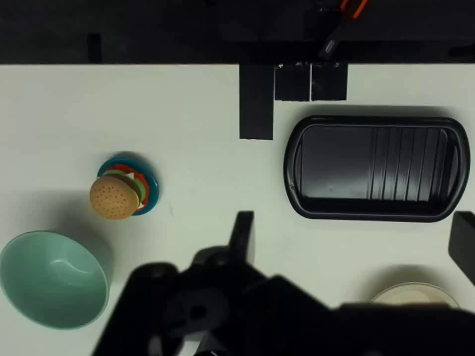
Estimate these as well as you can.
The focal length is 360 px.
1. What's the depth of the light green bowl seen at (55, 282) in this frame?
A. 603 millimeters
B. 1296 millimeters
A. 603 millimeters
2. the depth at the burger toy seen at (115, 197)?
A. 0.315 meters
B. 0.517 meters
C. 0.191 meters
B. 0.517 meters
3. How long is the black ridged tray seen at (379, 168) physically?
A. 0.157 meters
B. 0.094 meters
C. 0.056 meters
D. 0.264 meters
D. 0.264 meters
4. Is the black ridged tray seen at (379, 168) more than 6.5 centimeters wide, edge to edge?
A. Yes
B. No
A. Yes
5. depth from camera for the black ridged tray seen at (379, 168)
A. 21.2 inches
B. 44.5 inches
A. 21.2 inches
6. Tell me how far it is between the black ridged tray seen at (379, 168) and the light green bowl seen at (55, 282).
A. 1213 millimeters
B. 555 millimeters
B. 555 millimeters
